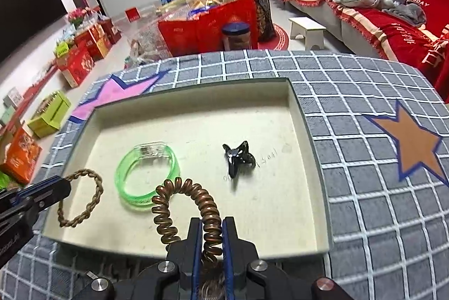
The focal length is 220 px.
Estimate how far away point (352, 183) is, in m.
0.190
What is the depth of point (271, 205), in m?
0.195
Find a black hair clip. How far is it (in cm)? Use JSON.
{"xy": [236, 156], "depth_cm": 21.3}
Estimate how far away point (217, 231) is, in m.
0.114
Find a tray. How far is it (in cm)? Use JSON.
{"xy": [277, 205], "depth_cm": 19.3}
